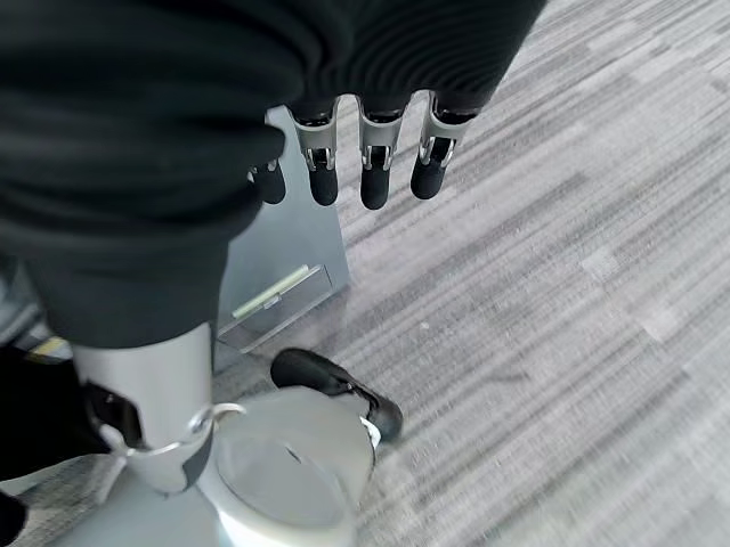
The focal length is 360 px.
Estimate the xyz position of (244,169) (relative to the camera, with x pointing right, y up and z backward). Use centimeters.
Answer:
(-1.7, 2.0, -5.9)

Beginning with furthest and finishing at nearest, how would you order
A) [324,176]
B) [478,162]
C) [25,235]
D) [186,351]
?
[478,162] → [324,176] → [186,351] → [25,235]

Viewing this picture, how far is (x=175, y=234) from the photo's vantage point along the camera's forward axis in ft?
0.177

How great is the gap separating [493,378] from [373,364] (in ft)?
0.541

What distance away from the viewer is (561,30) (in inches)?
28.07

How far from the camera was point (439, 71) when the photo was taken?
0.076 m

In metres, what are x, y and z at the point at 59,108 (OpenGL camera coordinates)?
(-0.032, 0.020, -0.040)

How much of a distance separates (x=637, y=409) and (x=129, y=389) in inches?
23.28

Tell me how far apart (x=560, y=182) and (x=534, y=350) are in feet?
0.948

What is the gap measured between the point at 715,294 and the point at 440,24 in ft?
2.227

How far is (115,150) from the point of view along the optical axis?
44 millimetres

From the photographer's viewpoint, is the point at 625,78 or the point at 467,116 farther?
the point at 625,78

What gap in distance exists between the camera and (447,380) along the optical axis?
499 mm

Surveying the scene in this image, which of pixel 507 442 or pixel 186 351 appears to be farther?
pixel 507 442

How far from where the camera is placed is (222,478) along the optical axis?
0.490ft

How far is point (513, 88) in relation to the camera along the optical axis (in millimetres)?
667

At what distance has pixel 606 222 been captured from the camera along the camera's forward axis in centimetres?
56.1
